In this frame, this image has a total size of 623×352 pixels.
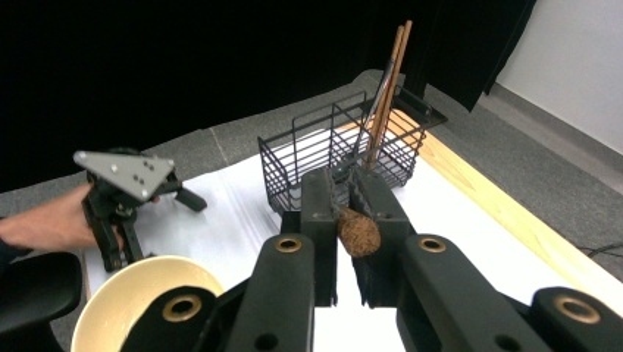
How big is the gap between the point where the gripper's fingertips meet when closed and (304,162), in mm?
416

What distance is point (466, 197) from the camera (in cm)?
50.5

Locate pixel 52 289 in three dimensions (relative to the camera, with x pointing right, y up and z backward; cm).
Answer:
(-31.5, -14.0, -38.6)

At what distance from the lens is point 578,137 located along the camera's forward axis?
58.56 inches

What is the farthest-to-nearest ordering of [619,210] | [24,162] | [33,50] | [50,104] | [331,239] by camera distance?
[619,210]
[24,162]
[50,104]
[33,50]
[331,239]

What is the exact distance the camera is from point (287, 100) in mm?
1484

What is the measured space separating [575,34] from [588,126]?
1.371 feet

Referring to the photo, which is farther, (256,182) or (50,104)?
(50,104)

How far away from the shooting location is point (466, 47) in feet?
4.29

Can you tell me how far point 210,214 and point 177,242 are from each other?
0.06 metres

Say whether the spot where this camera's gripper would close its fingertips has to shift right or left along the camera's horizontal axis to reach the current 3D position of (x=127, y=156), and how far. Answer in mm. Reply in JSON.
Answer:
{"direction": "left", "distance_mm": 205}

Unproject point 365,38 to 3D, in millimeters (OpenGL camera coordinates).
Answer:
(247, 618, -1442)

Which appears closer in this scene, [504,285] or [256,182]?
[504,285]

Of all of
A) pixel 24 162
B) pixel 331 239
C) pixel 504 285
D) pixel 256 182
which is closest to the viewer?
pixel 331 239

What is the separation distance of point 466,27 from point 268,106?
887mm

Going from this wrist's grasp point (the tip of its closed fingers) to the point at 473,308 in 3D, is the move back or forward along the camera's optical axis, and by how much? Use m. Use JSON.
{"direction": "back", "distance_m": 0.061}

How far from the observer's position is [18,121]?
1.00 m

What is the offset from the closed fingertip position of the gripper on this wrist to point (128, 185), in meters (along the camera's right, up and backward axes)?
(-0.185, -0.004, -0.195)

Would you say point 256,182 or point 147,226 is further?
point 256,182

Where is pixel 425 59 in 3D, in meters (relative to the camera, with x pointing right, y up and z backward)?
(0.527, 0.532, -1.460)

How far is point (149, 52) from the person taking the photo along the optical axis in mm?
1063

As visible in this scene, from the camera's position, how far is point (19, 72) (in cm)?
92.3

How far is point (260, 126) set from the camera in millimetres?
1530

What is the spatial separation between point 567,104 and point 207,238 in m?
1.76

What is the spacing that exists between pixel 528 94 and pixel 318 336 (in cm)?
179.8

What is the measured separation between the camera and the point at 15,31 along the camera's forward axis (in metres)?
0.86

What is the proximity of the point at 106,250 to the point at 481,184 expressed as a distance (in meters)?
0.53
